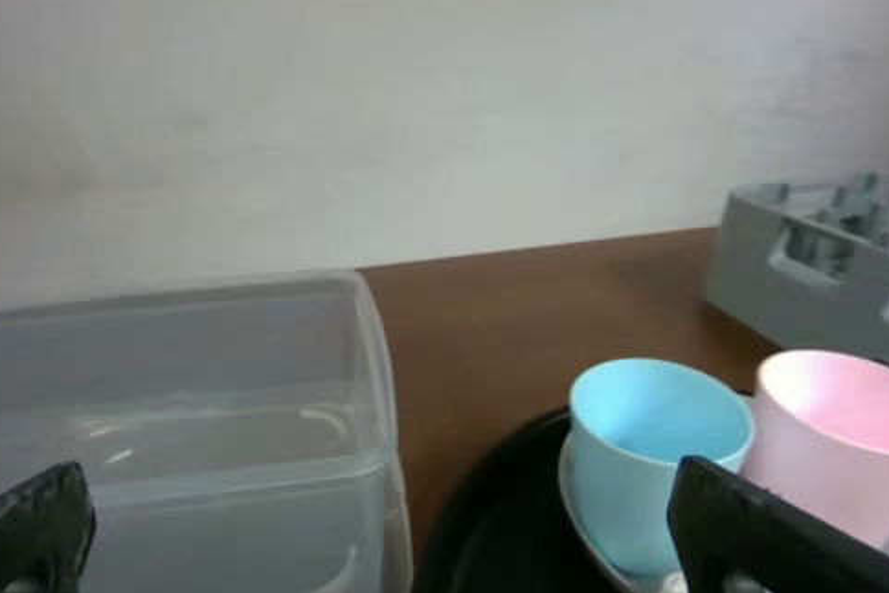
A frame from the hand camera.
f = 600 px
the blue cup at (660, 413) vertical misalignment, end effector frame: down: 128 millimetres
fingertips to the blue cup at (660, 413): 263 millimetres
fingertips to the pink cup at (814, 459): 257 millimetres
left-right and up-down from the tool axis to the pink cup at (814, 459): right: 191 millimetres, then down: 114 millimetres
